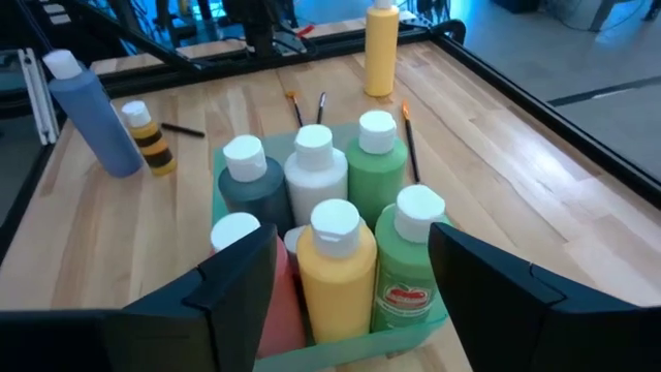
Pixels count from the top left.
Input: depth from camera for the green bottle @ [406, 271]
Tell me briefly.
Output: About 7.9 in from the camera.
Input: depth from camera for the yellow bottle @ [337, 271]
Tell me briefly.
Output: About 7.5 in from the camera.
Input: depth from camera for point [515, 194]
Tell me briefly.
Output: About 16.1 in from the camera.
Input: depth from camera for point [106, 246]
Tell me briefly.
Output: About 15.0 in from the camera.
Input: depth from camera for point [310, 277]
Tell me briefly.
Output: About 7.8 in from the camera.
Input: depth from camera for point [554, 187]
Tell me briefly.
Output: About 16.3 in from the camera.
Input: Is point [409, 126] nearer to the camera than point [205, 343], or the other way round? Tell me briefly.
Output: Going with point [205, 343].
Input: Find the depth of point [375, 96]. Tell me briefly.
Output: 22.9 in, roughly.
